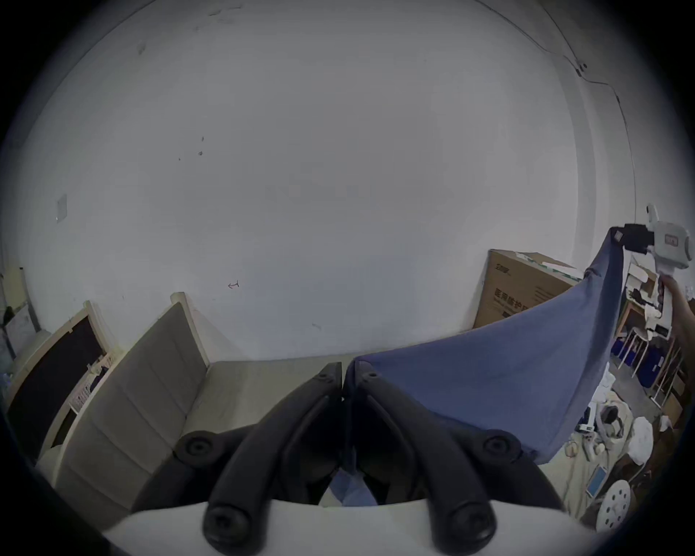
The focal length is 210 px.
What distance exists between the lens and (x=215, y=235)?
2.270ft

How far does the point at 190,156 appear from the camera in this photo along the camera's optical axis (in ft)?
1.835

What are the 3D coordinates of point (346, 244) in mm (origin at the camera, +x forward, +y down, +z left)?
(799, -130, 4)

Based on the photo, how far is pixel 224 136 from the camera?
56.8 cm

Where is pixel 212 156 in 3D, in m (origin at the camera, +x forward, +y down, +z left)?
(0.585, -0.459, 0.507)

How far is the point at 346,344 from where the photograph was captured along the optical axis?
0.960 m

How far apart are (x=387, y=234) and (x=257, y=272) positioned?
54.0 centimetres

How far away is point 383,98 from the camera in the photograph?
2.010ft

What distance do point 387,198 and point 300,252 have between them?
0.401m

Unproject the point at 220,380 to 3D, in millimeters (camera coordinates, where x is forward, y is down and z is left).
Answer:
(745, 460, 570)

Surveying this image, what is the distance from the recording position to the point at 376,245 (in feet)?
2.694

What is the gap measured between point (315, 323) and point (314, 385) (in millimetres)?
831

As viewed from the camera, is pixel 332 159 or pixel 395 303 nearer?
pixel 332 159

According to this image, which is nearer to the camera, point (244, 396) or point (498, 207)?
point (244, 396)

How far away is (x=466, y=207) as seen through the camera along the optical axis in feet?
2.719

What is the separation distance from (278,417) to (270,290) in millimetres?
802

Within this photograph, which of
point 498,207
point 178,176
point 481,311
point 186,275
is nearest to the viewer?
point 178,176

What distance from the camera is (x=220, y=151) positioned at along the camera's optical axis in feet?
1.919

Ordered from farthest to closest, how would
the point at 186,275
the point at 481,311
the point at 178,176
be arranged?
the point at 481,311
the point at 186,275
the point at 178,176

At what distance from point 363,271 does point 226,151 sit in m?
0.727

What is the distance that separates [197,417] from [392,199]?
1157 millimetres

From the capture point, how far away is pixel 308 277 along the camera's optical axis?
0.817 m

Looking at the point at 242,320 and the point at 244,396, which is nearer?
the point at 244,396
